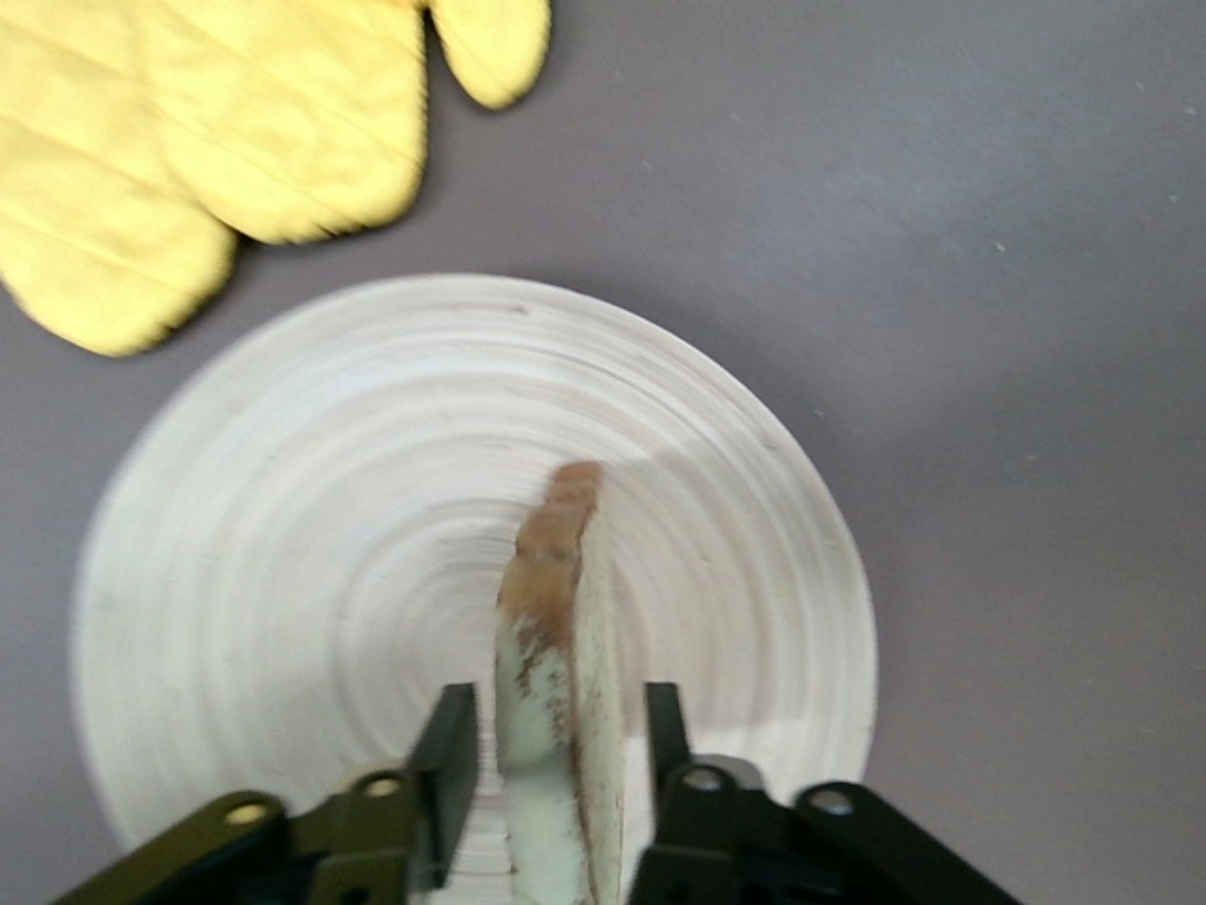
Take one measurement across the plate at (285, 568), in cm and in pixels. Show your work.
Actual span: about 31.5 cm
Edge pixels: (84, 546), (870, 599)
Apparent span = sqrt((870 - 84)^2 + (599 - 546)^2) = 788 px
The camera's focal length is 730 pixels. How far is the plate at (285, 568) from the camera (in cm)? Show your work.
Distance = focal length * actual span / apparent span = 730 * 31.5 / 788 = 29.2 cm
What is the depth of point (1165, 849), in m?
0.321
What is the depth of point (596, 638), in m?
0.191
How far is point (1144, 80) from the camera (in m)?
0.292
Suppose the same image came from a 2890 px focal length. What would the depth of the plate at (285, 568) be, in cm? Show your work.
Distance = focal length * actual span / apparent span = 2890 * 31.5 / 788 = 115.5 cm
